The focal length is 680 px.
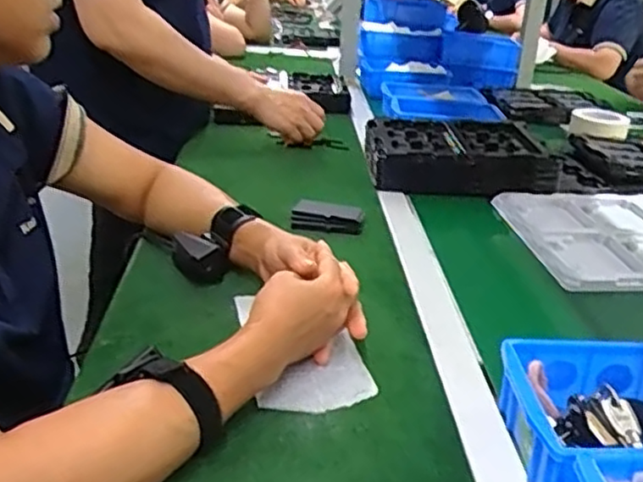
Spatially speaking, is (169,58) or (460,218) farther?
(460,218)

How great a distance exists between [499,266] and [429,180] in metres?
0.33

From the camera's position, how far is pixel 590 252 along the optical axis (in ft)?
2.74

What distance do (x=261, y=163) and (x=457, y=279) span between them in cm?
43.2

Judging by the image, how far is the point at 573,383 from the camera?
0.53m

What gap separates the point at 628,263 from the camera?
806mm

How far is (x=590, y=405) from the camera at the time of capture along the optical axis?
1.604 ft

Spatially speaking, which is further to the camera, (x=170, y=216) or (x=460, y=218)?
(x=460, y=218)

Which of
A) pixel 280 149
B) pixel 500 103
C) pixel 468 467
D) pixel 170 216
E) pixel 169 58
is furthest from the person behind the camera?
pixel 500 103

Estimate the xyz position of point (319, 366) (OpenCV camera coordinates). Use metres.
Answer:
(-0.001, 0.110, 0.588)

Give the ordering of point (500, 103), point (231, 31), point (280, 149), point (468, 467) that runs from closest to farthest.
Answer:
point (468, 467)
point (280, 149)
point (500, 103)
point (231, 31)

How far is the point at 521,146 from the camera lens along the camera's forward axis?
105.3cm

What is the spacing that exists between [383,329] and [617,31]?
1988 millimetres

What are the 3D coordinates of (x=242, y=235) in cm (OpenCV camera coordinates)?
(-8.0, -0.5, 71.0)

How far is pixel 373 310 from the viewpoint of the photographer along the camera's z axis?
2.183ft

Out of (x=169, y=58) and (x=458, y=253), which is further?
(x=458, y=253)

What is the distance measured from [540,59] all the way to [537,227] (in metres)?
1.01

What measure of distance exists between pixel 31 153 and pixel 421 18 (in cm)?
147.9

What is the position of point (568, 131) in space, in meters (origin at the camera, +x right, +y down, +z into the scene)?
(0.503, -0.222, 1.361)

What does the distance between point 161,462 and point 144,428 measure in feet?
0.08

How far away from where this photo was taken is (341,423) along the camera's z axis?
0.52 m

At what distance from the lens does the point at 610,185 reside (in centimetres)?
108.0

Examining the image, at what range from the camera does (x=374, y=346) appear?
612 millimetres
